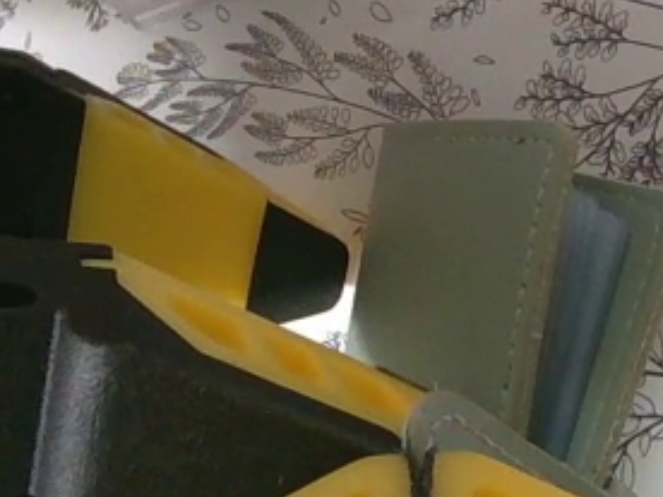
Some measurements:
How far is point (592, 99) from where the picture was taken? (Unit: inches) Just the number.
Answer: 7.1
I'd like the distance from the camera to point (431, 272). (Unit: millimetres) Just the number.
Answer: 158
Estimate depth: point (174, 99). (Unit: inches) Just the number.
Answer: 9.6
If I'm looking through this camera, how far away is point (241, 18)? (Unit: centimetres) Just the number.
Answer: 23.3
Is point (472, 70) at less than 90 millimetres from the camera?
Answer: no
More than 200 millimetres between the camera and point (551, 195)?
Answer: no
